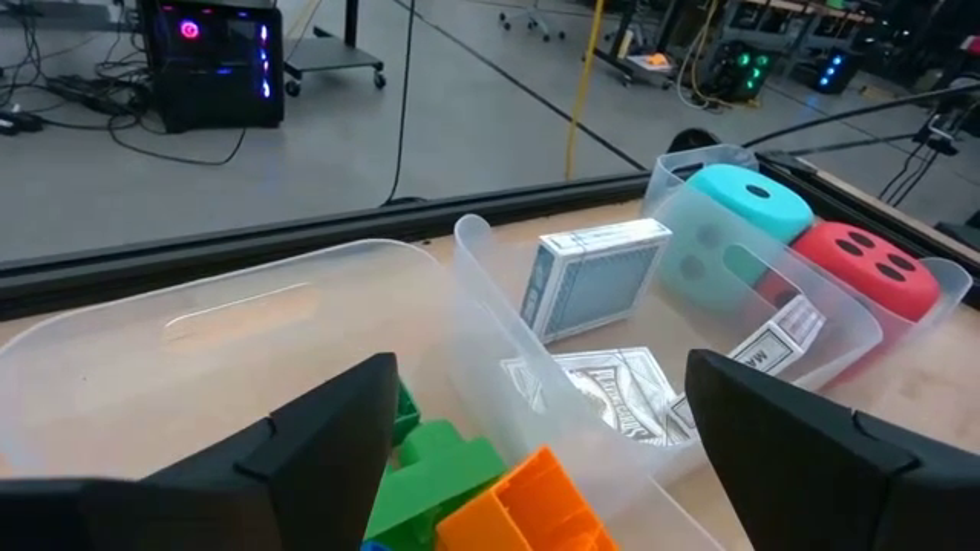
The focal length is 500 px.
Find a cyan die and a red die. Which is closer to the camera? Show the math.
Cyan die: at (741, 207), depth ≈ 32.2 cm
Red die: at (865, 276), depth ≈ 28.5 cm
Compare the depths: 28.5 < 32.2
Answer: red die
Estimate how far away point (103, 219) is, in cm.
152.0
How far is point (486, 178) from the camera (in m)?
2.263
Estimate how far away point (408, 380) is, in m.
0.253
